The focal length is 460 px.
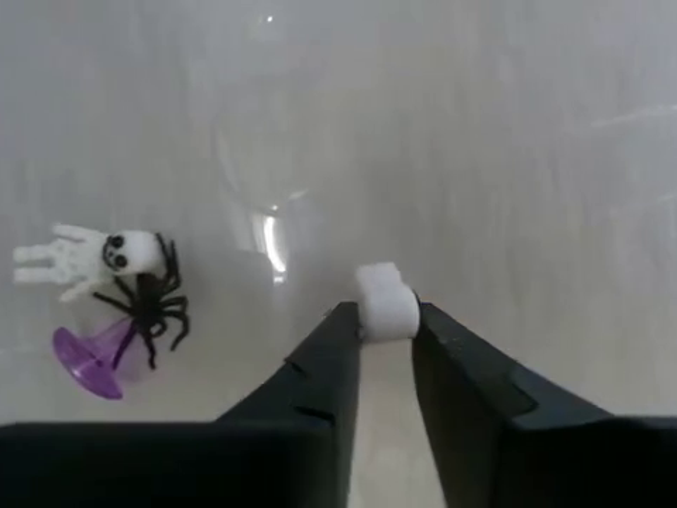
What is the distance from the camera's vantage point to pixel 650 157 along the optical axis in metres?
0.118

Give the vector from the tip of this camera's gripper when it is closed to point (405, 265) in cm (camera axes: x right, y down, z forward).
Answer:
(0.4, -1.5, 1.4)

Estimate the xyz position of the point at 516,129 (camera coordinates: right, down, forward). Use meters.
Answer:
(0.047, -0.033, 0.119)

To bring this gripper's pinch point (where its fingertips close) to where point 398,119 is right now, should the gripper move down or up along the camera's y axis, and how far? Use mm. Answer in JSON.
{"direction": "up", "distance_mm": 54}

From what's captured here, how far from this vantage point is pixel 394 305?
0.097m

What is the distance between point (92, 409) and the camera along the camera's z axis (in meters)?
0.130

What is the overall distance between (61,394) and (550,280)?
0.454 ft

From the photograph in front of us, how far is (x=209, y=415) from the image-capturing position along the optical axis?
128 millimetres

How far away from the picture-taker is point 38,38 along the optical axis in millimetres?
123

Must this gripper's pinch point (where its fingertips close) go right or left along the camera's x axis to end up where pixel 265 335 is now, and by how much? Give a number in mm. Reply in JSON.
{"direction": "left", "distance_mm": 33}

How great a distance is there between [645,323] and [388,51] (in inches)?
3.95

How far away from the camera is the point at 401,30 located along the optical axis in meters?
0.118

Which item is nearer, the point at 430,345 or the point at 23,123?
the point at 430,345

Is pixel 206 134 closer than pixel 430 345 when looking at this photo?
No

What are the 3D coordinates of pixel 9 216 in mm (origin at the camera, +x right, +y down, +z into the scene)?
(-90, -10, 127)

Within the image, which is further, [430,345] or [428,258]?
[428,258]

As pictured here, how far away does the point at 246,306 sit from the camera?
0.411ft

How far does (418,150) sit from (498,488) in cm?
8.4

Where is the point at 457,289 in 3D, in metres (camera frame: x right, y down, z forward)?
(0.032, 0.010, 0.123)

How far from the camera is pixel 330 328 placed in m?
0.090

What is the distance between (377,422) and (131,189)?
92mm

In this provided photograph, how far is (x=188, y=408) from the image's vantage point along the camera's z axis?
0.421 ft

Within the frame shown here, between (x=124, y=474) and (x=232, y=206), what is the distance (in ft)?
0.308

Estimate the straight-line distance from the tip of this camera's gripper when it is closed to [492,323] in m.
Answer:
0.031

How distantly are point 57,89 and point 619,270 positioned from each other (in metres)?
0.158
